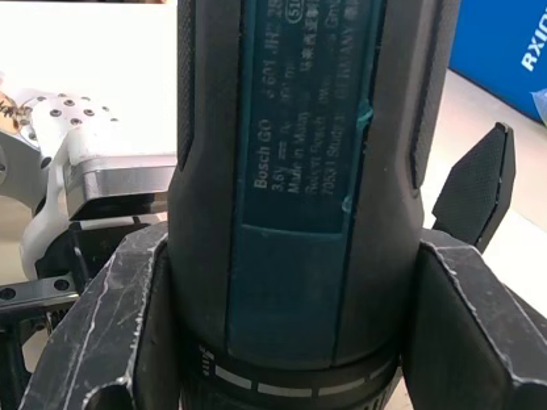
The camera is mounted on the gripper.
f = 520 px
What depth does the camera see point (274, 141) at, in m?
Somewhere near 0.062 meters.
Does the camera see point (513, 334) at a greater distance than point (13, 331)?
No
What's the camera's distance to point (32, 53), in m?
It's about 0.488 meters away.
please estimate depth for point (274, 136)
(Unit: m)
0.061 meters from the camera.
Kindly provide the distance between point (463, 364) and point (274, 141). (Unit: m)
0.036 meters
